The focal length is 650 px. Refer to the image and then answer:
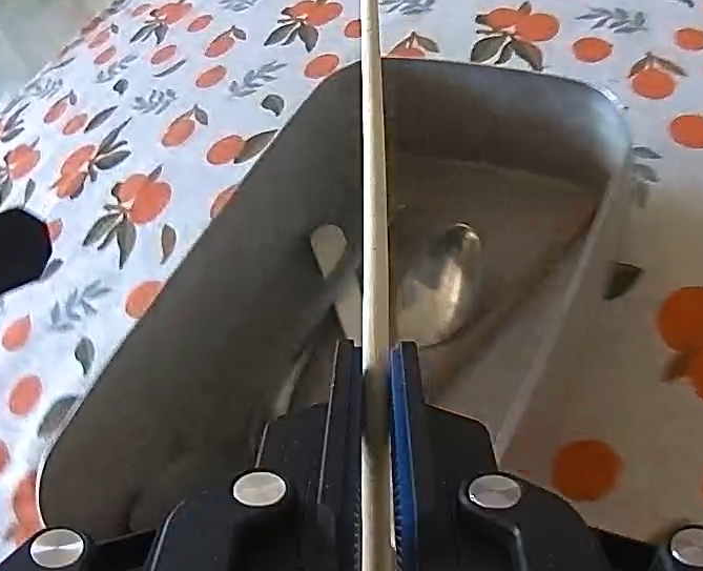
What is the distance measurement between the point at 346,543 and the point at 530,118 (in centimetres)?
19.0

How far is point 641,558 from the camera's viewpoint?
74 mm

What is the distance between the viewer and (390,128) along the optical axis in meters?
0.269

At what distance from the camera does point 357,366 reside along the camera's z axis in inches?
4.53

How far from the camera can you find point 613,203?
0.174m

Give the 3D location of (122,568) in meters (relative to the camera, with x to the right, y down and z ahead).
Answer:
(-0.031, 0.039, 0.078)

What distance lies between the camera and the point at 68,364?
0.910 ft

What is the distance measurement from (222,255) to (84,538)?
158mm

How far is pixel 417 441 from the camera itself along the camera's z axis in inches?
3.71

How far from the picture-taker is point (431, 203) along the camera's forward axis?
10.37 inches

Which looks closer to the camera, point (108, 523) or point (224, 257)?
point (108, 523)

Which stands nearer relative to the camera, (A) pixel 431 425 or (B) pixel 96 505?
(A) pixel 431 425

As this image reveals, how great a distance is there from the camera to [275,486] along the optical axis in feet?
0.274

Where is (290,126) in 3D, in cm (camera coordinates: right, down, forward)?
(-2.3, -5.9, 23.6)

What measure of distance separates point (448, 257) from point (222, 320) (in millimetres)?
84

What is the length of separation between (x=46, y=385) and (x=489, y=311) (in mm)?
198

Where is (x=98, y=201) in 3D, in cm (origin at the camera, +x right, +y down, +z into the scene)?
(-14.2, -4.4, 34.1)

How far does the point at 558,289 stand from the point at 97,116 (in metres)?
0.324

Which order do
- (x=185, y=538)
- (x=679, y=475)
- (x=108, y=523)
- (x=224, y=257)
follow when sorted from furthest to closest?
(x=224, y=257) → (x=108, y=523) → (x=679, y=475) → (x=185, y=538)

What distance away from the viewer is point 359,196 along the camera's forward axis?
0.916 feet

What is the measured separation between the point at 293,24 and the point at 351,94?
0.167 metres

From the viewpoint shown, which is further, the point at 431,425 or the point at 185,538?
the point at 431,425

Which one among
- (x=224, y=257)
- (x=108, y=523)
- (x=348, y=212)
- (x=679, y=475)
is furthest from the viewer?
(x=348, y=212)
